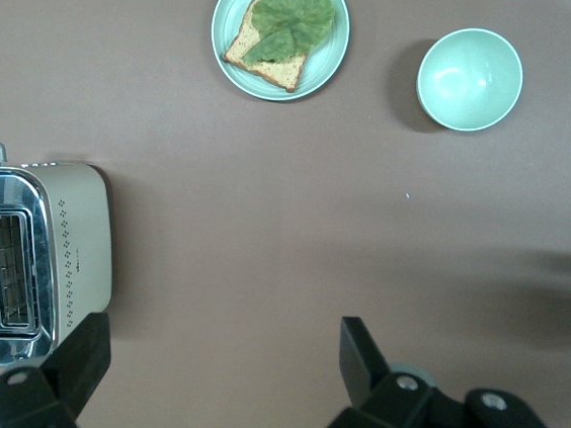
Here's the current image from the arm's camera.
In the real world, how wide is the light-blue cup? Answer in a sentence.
The breadth of the light-blue cup is about 13.3 centimeters.
